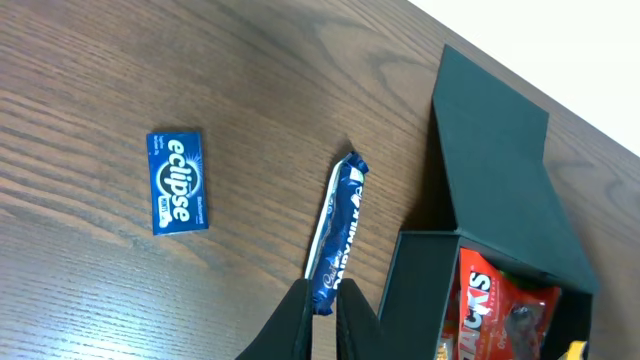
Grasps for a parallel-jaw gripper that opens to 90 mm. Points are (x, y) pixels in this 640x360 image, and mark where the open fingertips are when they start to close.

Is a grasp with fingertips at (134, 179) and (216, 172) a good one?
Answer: Yes

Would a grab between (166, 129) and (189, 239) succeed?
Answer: Yes

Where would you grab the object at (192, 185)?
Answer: [[136, 187], [216, 181]]

